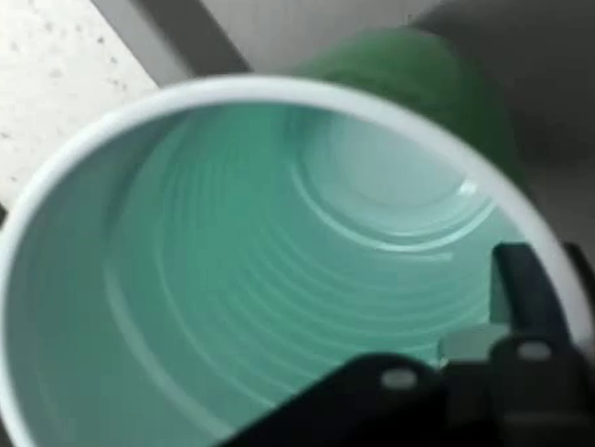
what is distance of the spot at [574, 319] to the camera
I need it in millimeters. Around 132 millimeters.
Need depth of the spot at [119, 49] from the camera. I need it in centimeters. It's 29 centimeters away.
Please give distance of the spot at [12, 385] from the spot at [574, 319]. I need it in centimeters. It's about 9 centimeters.
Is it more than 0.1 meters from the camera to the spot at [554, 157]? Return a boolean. True
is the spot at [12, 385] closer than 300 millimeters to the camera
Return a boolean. True
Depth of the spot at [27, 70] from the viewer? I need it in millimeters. About 299 millimeters.
